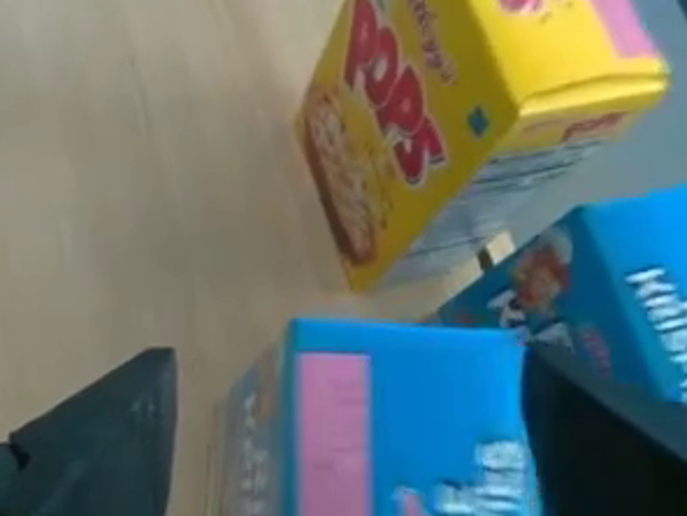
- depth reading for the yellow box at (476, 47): 6.7 in.
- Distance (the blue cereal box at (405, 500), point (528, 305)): 2.9 in.
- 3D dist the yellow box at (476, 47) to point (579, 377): 3.9 in.
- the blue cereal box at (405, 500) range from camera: 4.8 in.
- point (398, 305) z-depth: 10.7 in.
